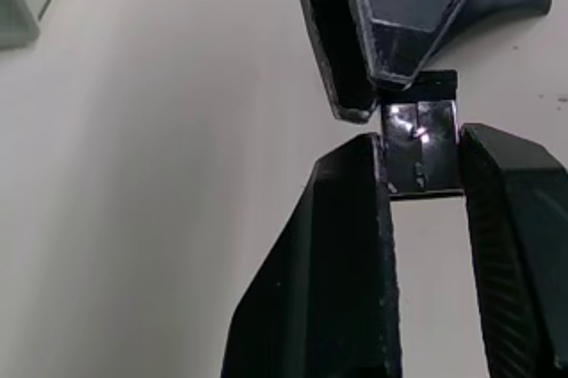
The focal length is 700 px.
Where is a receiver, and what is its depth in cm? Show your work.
Location: (422, 139)
Edge pixels: (418, 80), (423, 196)
Size in the image = sqrt((423 - 418)^2 + (196 - 80)^2) = 116 px
Real size: about 1.6 cm
Distance from the camera = focal length * real size / size in the image = 700 * 1.6 / 116 = 9.7 cm
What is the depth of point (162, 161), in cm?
32.7
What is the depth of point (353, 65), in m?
0.095
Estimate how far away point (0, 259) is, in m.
0.310
